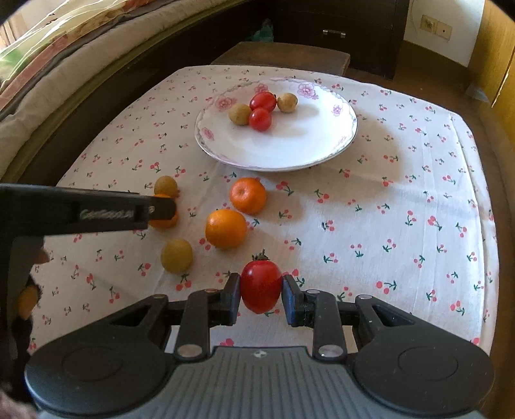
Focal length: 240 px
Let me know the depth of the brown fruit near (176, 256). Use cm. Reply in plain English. The brown fruit near (176, 256) has a depth from the camera of 19.2 cm.
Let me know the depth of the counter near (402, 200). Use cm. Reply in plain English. The counter near (402, 200) has a depth from the camera of 21.5 cm.
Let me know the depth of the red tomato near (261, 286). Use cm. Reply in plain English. The red tomato near (261, 286) has a depth from the camera of 13.4 cm.
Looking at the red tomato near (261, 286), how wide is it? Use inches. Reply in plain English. Edge to edge, the red tomato near (261, 286) spans 1.1 in.
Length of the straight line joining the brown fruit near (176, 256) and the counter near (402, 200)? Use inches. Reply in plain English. Measured point to point, the brown fruit near (176, 256) and the counter near (402, 200) are 8.8 in apart.
